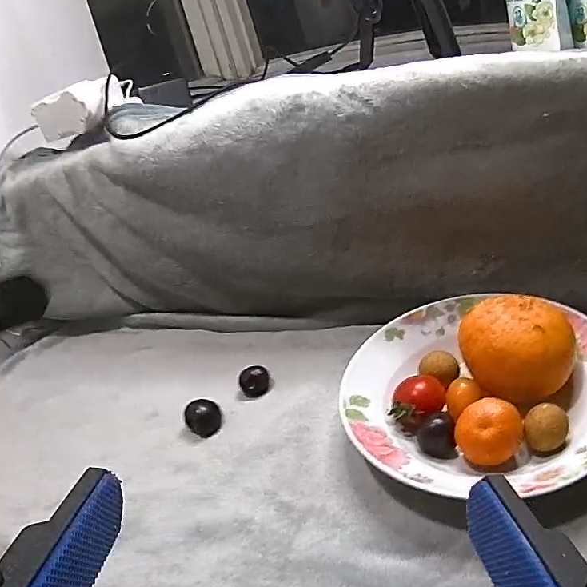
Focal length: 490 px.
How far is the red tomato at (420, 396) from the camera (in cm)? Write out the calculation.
Actual size ≈ 3.6 cm
Opposite edges: (392, 417), (440, 382)
Apparent size = √((440 − 392)² + (417 − 382)²) = 59 px
Depth = focal length × actual size ÷ apparent size = 490 × 3.6 ÷ 59 = 29.9 cm
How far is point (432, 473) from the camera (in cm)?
24.4
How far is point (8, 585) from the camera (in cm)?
6.9
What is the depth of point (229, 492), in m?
0.30
